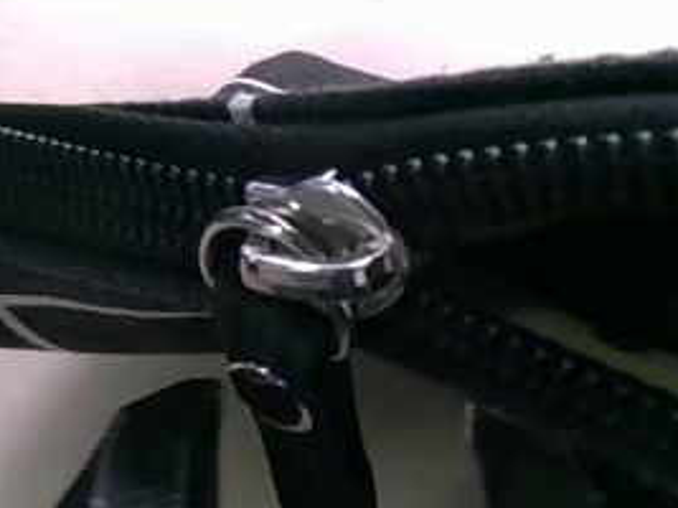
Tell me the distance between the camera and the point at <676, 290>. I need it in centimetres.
6.5cm
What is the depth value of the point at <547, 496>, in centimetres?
8.0cm
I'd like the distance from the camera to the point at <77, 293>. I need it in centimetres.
9.1cm
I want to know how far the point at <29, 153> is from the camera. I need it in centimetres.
7.8cm
